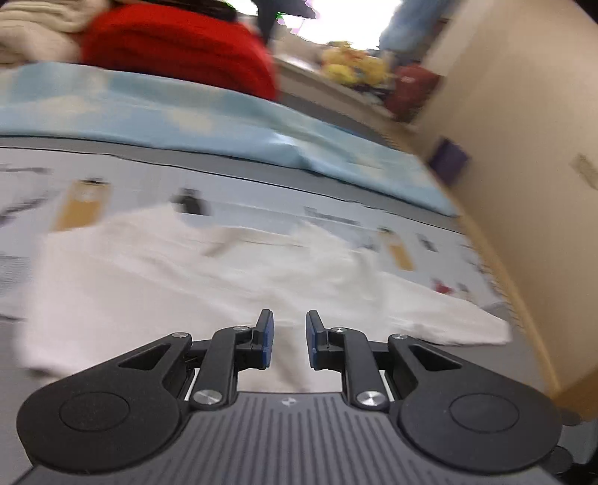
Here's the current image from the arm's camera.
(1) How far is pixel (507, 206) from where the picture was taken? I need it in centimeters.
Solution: 106.0 cm
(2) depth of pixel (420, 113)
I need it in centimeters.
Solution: 130.6 cm
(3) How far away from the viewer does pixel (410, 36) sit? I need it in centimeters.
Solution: 133.7 cm
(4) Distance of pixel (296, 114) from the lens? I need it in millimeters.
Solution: 729 mm
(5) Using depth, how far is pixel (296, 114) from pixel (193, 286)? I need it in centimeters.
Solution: 61.1 cm
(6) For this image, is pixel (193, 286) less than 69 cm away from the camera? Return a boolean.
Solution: True
